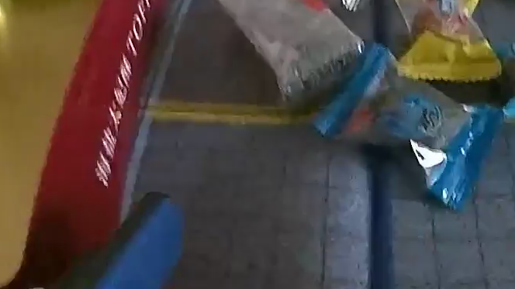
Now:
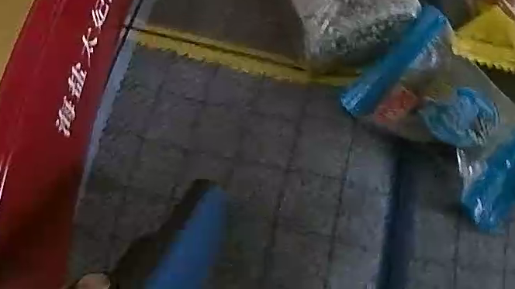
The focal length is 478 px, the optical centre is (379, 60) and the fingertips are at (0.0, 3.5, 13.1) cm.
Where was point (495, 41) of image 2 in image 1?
[433, 59]
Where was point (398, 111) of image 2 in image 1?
[361, 125]
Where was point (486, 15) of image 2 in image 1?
[421, 41]
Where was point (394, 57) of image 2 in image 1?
[352, 87]
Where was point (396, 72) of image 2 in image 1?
[356, 98]
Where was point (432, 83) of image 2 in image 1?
[385, 100]
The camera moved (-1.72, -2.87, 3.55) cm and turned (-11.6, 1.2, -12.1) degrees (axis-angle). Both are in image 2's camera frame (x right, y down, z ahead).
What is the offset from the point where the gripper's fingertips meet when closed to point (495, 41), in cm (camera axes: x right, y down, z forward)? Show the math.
Match in image 1: (433, 59)
Lens distortion: small
Corrected for the turn = (433, 59) rotated by (11.6, -1.2, 12.1) degrees = (433, -28)
Disparity in y = -28 - 41 = -69 px
Pixels from centre = -28 - 60 = -88 px
Depth = (focal length × move down - pixels from centre × move ahead) / disparity = (478 × (-2.87) - (-88) × 3.55) / (-69) = (-1371.86 - (-312.4)) / (-69) = -1059.46 / (-69) = 15.4 cm
Right of the camera = (x - centre x) × depth / focal length = (495 - 379) × 15.4 / 478 = 3.7 cm
Down from the camera = (y - centre y) × depth / focal length = (41 - 60) × 15.4 / 478 = -0.6 cm
From the fingertips = (right, down, depth) - fingertips = (3.7, -0.6, 15.4) - (0.0, 3.5, 13.1) = (3.7, -4.1, 2.3) cm
Between the fingers? no
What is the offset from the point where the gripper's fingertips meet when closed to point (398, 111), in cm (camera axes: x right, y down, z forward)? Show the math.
Match in image 1: (361, 125)
Lens distortion: small
Corrected for the turn = (361, 125) rotated by (11.6, -1.2, 12.1) degrees = (348, 22)
Disparity in y = 22 - 111 = -89 px
Pixels from centre = 22 - 60 = -38 px
Depth = (focal length × move down - pixels from centre × move ahead) / disparity = (478 × (-2.87) - (-38) × 3.55) / (-89) = (-1371.86 - (-134.9)) / (-89) = -1236.96 / (-89) = 13.9 cm
Right of the camera = (x - centre x) × depth / focal length = (398 - 379) × 13.9 / 478 = 0.6 cm
Down from the camera = (y - centre y) × depth / focal length = (111 - 60) × 13.9 / 478 = 1.5 cm
From the fingertips = (right, down, depth) - fingertips = (0.6, 1.5, 13.9) - (0.0, 3.5, 13.1) = (0.6, -2.0, 0.8) cm
Between the fingers? maybe
